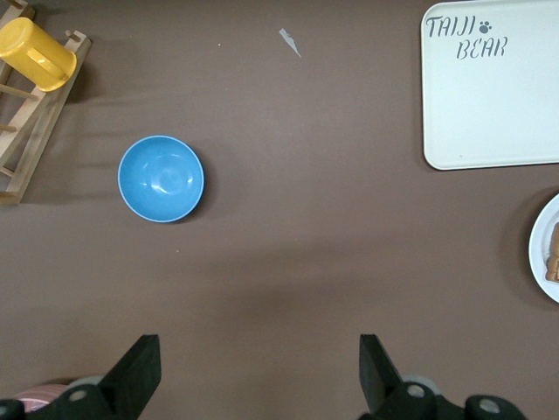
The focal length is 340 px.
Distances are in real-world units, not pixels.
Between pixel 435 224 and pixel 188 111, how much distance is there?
18.09 inches

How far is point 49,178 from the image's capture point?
1.884 ft

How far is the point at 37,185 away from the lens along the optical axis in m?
0.576

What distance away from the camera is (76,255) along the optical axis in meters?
0.587

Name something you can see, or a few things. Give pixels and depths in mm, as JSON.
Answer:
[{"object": "white plate", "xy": [541, 254], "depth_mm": 563}, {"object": "wooden rack", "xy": [25, 131], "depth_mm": 515}, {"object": "cream tray", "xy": [493, 95], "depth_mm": 556}, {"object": "yellow cup", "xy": [35, 54], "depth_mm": 449}, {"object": "blue bowl", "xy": [160, 178], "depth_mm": 562}]

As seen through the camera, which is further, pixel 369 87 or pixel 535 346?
pixel 535 346

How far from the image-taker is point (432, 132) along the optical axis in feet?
1.845

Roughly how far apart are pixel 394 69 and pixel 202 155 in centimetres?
34.8

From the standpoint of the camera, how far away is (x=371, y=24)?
1.794ft

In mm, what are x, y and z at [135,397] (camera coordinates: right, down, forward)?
(-55, 69, 126)

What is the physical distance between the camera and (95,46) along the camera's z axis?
55.2 cm

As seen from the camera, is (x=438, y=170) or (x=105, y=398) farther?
(x=438, y=170)

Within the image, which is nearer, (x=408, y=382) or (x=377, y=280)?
(x=408, y=382)

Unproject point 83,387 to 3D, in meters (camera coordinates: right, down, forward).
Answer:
(-0.064, 0.055, 0.108)

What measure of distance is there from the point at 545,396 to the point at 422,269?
32.9 cm

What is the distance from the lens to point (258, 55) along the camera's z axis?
1.813 ft

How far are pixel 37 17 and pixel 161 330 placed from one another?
56.1cm

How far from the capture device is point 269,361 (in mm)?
603
